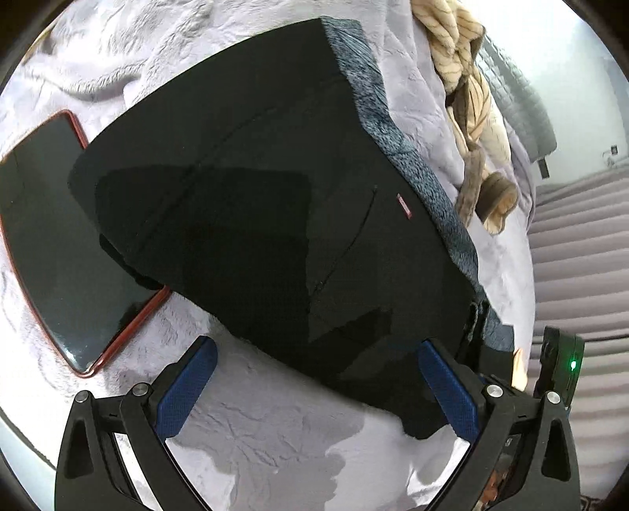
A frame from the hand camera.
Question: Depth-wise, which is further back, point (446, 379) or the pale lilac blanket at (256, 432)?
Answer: Between point (446, 379) and the pale lilac blanket at (256, 432), the greater distance from the camera belongs to the pale lilac blanket at (256, 432).

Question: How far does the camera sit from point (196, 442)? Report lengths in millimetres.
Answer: Along the camera's viewing axis, point (196, 442) is 92 millimetres out.

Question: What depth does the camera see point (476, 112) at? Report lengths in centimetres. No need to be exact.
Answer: The estimated depth of point (476, 112) from the camera is 33 centimetres.

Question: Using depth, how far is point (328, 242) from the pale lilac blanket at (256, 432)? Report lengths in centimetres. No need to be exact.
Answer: Measured point to point, point (328, 242) and the pale lilac blanket at (256, 432) are 12 centimetres apart.

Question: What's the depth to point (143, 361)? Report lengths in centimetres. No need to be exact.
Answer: Point (143, 361) sits 9 centimetres from the camera.

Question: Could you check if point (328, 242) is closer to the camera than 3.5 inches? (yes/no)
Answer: No.

